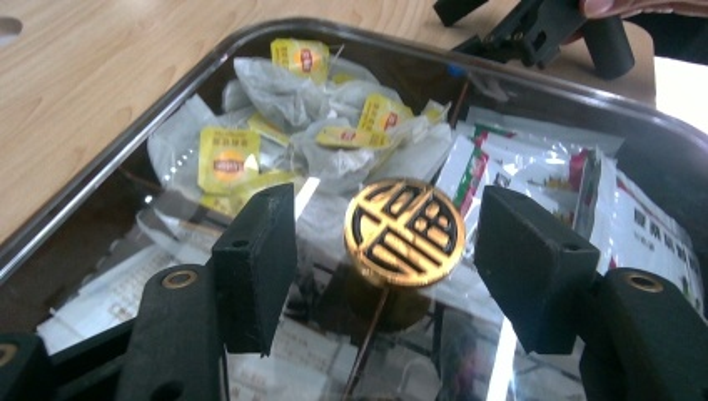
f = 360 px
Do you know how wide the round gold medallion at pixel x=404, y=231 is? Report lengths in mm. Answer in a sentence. The estimated width of the round gold medallion at pixel x=404, y=231 is 32 mm.
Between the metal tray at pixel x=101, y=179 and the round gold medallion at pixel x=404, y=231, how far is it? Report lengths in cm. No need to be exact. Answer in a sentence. The Euclidean distance from the round gold medallion at pixel x=404, y=231 to the metal tray at pixel x=101, y=179 measures 13 cm.
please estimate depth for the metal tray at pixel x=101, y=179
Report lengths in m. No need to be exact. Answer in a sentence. From the viewpoint of this photo, the metal tray at pixel x=101, y=179 is 0.15 m away.
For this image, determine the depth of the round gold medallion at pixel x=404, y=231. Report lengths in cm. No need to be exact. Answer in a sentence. Relative to the camera, the round gold medallion at pixel x=404, y=231 sits at a depth of 10 cm.
